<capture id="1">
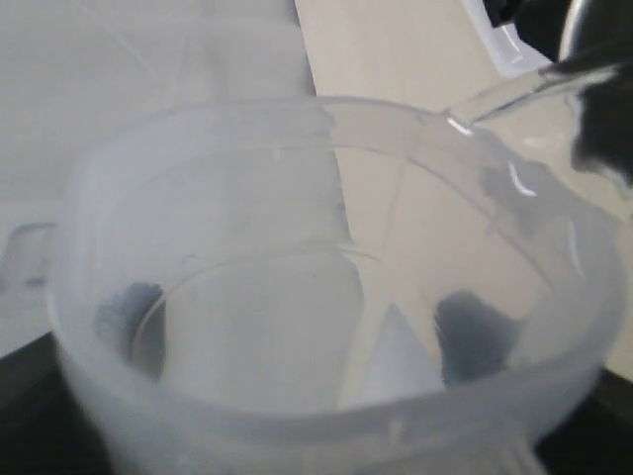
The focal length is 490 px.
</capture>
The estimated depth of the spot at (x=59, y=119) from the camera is 47.1 centimetres.
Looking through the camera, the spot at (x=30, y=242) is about 41.2 centimetres away.
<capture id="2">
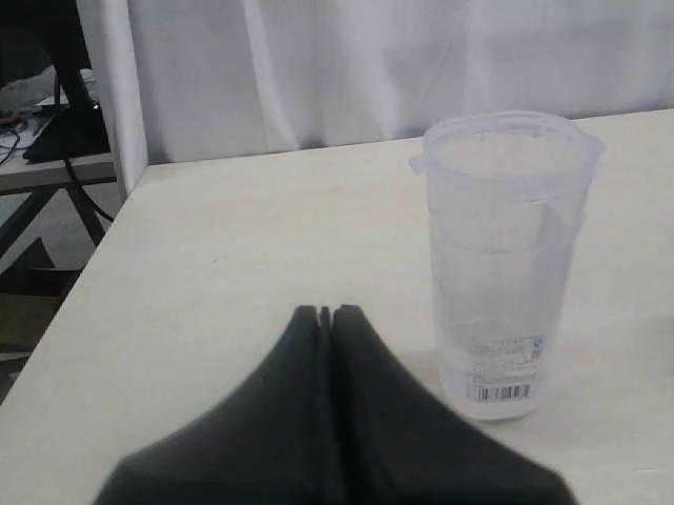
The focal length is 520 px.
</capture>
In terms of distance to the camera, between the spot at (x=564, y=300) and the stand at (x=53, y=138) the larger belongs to the stand at (x=53, y=138).
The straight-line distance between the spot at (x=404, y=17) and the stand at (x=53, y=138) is 54.2 centimetres.
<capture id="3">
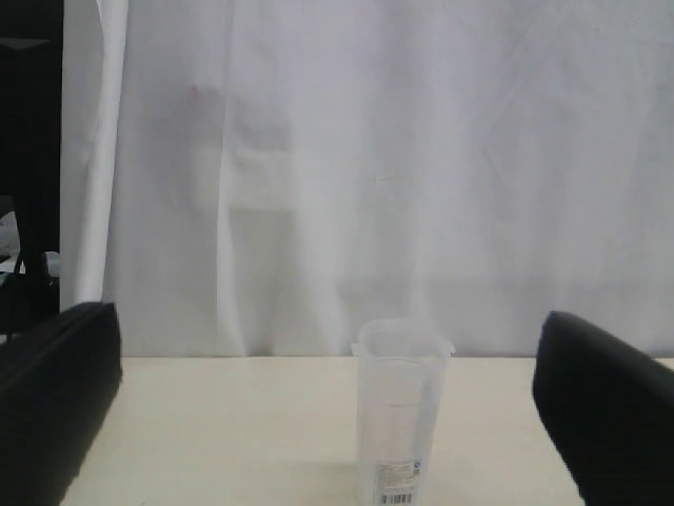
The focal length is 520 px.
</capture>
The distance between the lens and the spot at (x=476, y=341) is 73.8 centimetres.
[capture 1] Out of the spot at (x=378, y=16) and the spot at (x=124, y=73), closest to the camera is the spot at (x=378, y=16).
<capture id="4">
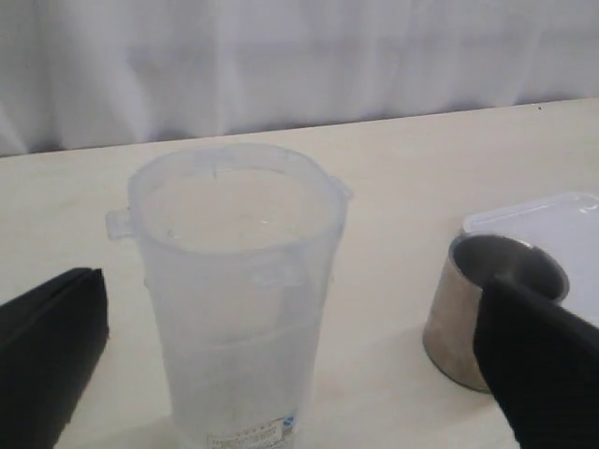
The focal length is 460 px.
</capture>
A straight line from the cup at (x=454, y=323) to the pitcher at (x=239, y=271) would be 19.2 centimetres long.
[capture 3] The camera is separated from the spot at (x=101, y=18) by 52.9 centimetres.
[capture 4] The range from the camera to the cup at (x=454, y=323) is 28.7 centimetres.
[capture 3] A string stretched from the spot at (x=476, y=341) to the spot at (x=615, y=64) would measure 39.6 centimetres.
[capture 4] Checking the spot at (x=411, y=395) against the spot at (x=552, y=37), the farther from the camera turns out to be the spot at (x=552, y=37).
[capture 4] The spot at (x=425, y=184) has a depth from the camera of 52.2 centimetres.
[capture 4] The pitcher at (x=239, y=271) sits 14.2 centimetres from the camera.
